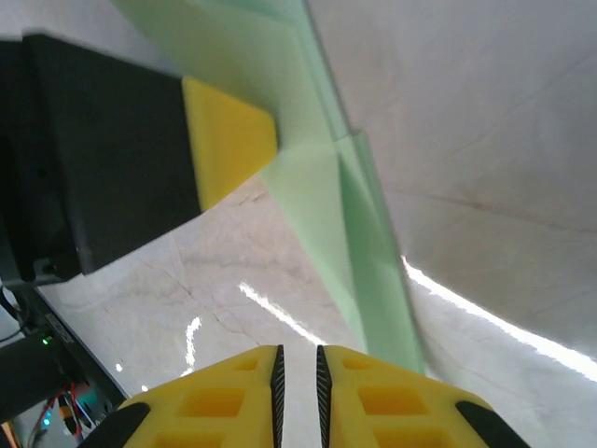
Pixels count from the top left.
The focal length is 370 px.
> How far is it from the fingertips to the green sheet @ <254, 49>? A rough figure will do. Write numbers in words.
ten centimetres
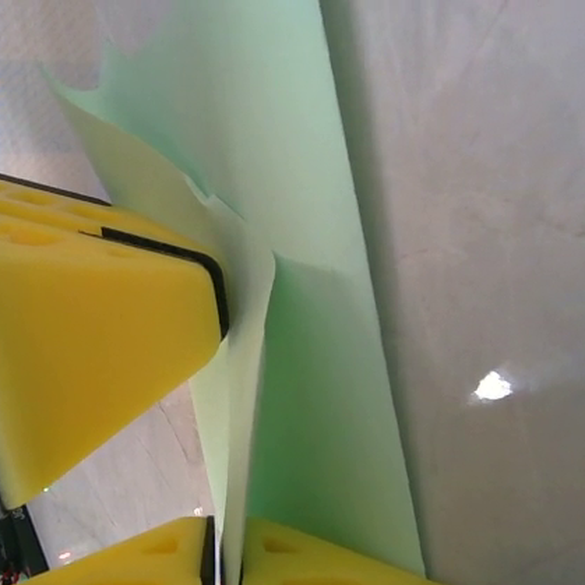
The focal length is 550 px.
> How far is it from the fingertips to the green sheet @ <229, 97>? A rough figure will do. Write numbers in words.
seven centimetres
